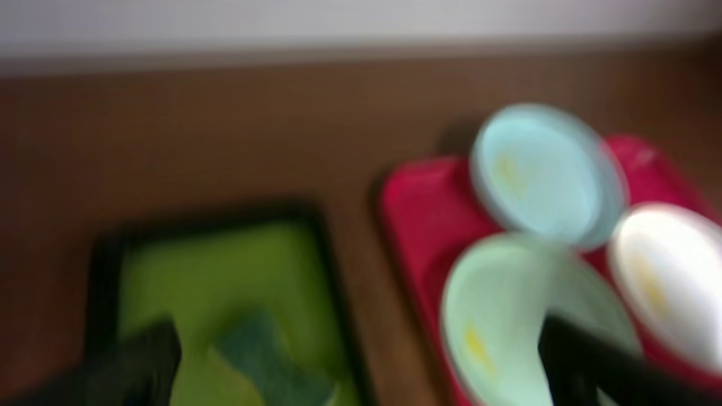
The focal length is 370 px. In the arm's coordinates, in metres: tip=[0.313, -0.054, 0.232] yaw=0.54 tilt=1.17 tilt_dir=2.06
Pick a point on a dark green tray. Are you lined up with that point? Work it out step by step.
Dark green tray: pixel (227, 282)
Going straight down, the gripper lands: below the picture
Gap right in the picture: about -0.099 m
Gap up in the picture: about 0.130 m
Picture right, in the arm's axes = (cos(yaw), sin(yaw)) = (cos(0.54), sin(0.54)) = (0.858, 0.514)
Picture up, in the arm's axes = (-sin(yaw), cos(yaw)) = (-0.514, 0.858)
Move = gap right * picture right + gap up * picture up = -0.099 * (0.858, 0.514) + 0.130 * (-0.514, 0.858) = (-0.152, 0.061) m
Target = tip + move = (0.313, -0.054) + (-0.152, 0.061) = (0.161, 0.007) m
Length of the move = sqrt((-0.152)^2 + 0.061^2) = 0.164 m
Lined up (within 0.02 m)? 0.164 >= 0.02, so no
